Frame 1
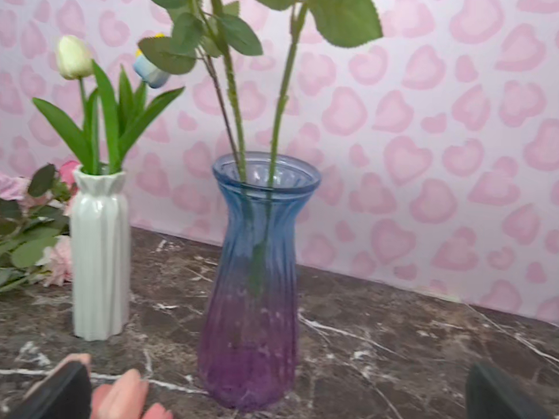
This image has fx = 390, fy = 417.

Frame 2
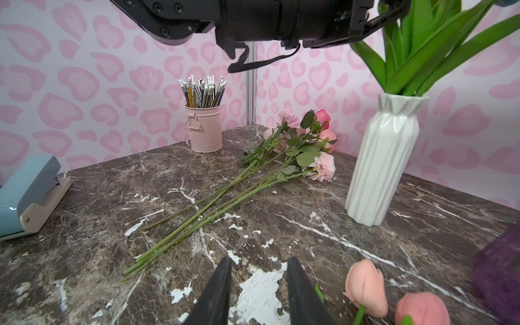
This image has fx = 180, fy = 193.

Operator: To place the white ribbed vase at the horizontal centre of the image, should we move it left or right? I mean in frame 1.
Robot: Right.
